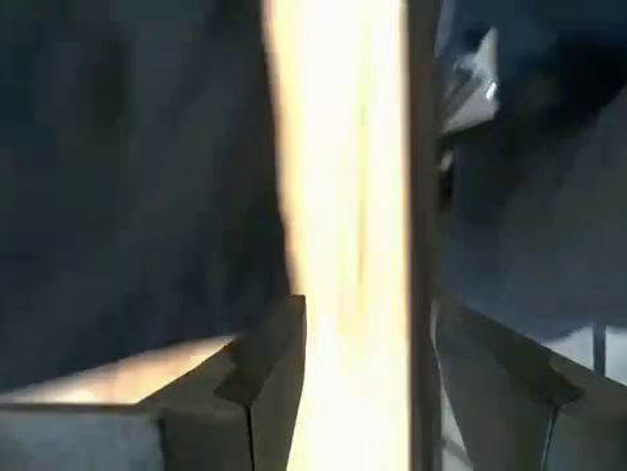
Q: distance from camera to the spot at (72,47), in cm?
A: 14.8 centimetres.
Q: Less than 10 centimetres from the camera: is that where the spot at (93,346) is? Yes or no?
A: No.
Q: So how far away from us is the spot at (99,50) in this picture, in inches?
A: 5.9 inches.
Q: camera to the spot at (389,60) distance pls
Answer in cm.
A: 20.3 centimetres.
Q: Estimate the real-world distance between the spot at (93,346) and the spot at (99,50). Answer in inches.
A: 4.1 inches.
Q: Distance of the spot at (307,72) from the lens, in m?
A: 0.184 metres.
